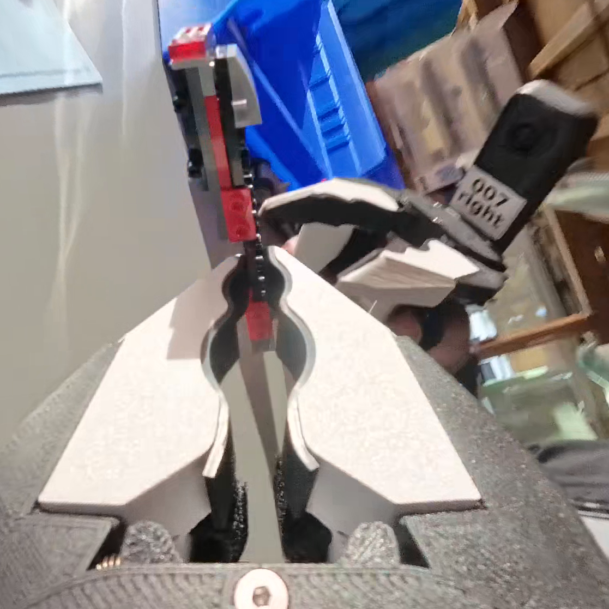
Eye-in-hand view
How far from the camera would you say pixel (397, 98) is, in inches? Pixel (397, 98) sits about 70 in away.
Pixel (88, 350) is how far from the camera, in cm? The camera is 15 cm from pixel (88, 350).
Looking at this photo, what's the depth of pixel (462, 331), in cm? Somewhere near 26 cm.
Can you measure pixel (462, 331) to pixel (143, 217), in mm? ~187 mm
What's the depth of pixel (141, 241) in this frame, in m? About 0.20 m from the camera.
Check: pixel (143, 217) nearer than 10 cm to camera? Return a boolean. False
